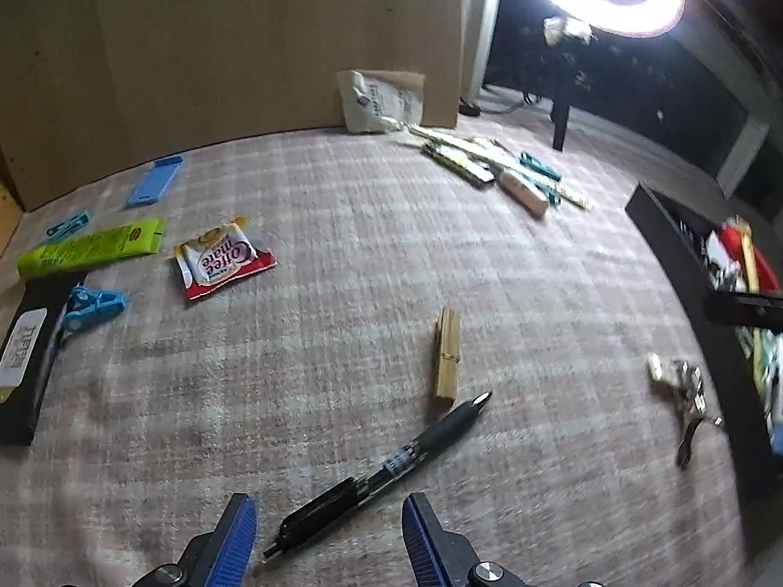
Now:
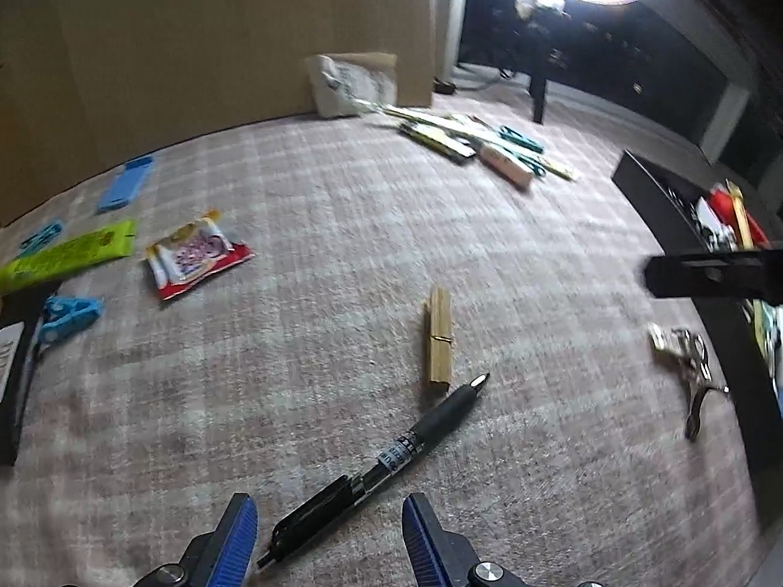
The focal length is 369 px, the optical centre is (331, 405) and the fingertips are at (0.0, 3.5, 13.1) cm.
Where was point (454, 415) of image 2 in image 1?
[456, 429]
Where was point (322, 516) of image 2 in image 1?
[328, 514]
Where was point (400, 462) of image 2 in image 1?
[403, 469]
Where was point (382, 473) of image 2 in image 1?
[385, 478]
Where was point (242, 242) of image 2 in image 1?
[267, 250]
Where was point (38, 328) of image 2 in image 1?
[62, 315]
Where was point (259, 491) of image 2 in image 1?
[270, 486]
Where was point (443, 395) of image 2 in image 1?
[447, 410]
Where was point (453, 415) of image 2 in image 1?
[455, 429]
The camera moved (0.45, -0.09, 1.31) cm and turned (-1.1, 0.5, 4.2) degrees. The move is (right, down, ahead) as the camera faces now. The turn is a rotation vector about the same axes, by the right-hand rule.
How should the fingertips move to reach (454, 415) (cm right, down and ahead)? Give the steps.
Match in image 1: (456, 429)
Lens distortion: small
With the camera's turn undone = (456, 429) rotated by (1.1, -0.5, -4.2) degrees = (453, 413)
Disparity in y = 413 - 415 = -2 px, too small to triangulate
Depth by eye ≈ 17.2 cm
Right of the camera ≈ 6.0 cm
Down from the camera ≈ 0.5 cm
From the fingertips = (right, down, depth) - fingertips = (6.0, 0.5, 17.2) - (0.0, 3.5, 13.1) = (6.0, -3.0, 4.1) cm
Between the fingers? no
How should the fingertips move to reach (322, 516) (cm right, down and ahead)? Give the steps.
Match in image 1: (328, 514)
Lens distortion: small
With the camera's turn undone = (328, 514) rotated by (1.1, -0.5, -4.2) degrees = (332, 506)
Disparity in x = 332 - 322 = 10 px
Pixels from centre = 332 - 331 = 1 px
Depth = (focal length × move right - pixels from centre × move ahead) / disparity = (369 × 0.45 - 1 × 1.31) / 10 = (166.05 - 1.31) / 10 = 164.74 / 10 = 16.5 cm
Right of the camera = (x - centre x) × depth / focal length = (322 - 331) × 16.5 / 369 = -0.4 cm
Down from the camera = (y - centre y) × depth / focal length = (516 - 405) × 16.5 / 369 = 5.0 cm
From the fingertips = (right, down, depth) - fingertips = (-0.4, 5.0, 16.5) - (0.0, 3.5, 13.1) = (-0.4, 1.5, 3.4) cm
Between the fingers? no
